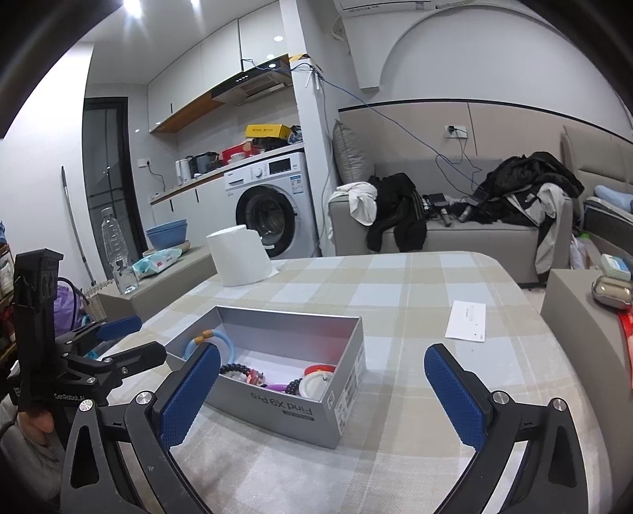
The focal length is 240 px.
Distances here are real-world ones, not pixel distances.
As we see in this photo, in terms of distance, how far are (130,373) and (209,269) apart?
1.856ft

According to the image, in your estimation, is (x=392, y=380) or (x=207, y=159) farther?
(x=207, y=159)

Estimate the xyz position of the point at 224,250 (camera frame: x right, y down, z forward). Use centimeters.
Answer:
(-21.0, -5.0, 48.6)

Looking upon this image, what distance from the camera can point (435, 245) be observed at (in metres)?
1.044

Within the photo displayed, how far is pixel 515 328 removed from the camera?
8.83 inches

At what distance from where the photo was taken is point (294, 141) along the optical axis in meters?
1.370

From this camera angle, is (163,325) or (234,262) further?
(234,262)

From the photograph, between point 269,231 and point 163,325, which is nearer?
point 163,325

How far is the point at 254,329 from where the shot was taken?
0.267 metres

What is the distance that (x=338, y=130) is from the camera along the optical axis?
1.266 m

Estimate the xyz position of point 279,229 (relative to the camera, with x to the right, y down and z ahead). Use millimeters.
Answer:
(-298, -298, 1584)

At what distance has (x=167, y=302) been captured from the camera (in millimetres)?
504

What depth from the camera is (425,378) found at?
0.666ft

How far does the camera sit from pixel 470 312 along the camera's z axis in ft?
0.919

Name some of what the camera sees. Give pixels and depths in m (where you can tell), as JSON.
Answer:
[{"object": "white paper roll", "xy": [239, 257], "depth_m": 0.497}, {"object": "grey open box", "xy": [276, 407], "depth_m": 0.149}, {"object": "light blue bangle", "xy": [227, 342]}, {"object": "white ring", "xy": [312, 386]}, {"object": "black beaded bracelet", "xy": [234, 369]}]

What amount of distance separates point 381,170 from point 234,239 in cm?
141.1

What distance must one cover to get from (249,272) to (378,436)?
0.425m

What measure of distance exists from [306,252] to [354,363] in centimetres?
135.6
